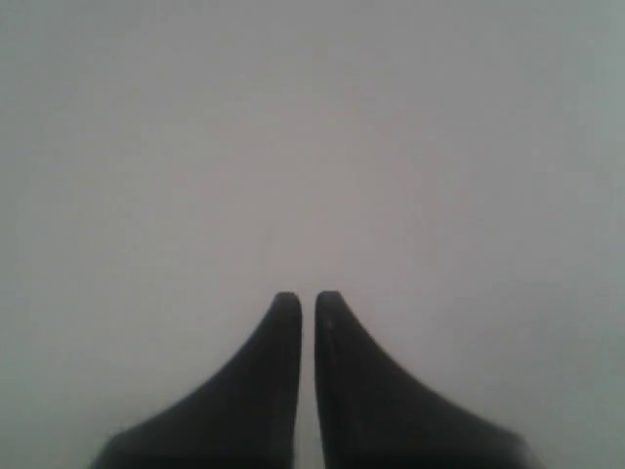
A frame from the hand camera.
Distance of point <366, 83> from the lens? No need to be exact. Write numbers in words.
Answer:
three hundred eighty-eight millimetres
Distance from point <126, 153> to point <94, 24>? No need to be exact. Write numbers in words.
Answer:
one hundred fourteen millimetres
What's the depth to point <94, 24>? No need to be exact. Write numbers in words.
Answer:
four hundred five millimetres
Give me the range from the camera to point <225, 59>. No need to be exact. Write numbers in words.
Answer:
three hundred ninety-six millimetres
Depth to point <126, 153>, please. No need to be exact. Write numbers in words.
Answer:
three hundred ninety-one millimetres
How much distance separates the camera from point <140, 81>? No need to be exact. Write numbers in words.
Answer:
three hundred ninety-seven millimetres
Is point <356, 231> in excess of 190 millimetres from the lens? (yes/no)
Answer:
yes
